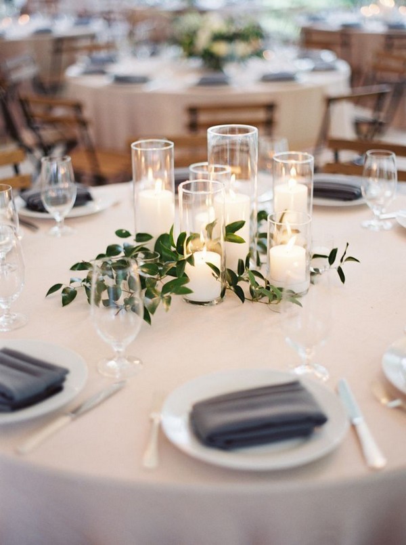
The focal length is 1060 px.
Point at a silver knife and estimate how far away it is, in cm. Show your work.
Pixel: (68, 417)
Edge pixels: (17, 451), (124, 380)
Size in pixels = sqrt((124 - 17)^2 + (451 - 380)^2) = 128 px
Physical size ≈ 19.3 cm
Distance from the camera = focal length * physical size / size in pixels = 1060 * 19.3 / 128 = 159.8 cm
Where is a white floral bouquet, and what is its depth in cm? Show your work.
Pixel: (218, 38)
Edge pixels: (174, 32), (262, 45)
Size in pixels = sqrt((262 - 174)^2 + (45 - 32)^2) = 89 px
Physical size ≈ 39.3 cm
Distance from the camera = focal length * physical size / size in pixels = 1060 * 39.3 / 89 = 468.1 cm
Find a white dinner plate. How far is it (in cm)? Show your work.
Pixel: (262, 451)
Edge pixels: (162, 413), (346, 431)
Size in pixels = sqrt((346 - 162)^2 + (431 - 413)^2) = 185 px
Physical size ≈ 26.9 cm
Distance from the camera = focal length * physical size / size in pixels = 1060 * 26.9 / 185 = 154.1 cm
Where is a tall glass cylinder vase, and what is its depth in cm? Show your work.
Pixel: (239, 183)
Edge pixels: (233, 124), (243, 260)
Size in pixels = sqrt((243 - 233)^2 + (260 - 124)^2) = 136 px
Physical size ≈ 26.8 cm
Distance from the camera = focal length * physical size / size in pixels = 1060 * 26.8 / 136 = 208.9 cm
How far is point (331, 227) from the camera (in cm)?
239.4
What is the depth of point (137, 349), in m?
1.80
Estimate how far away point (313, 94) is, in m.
4.33
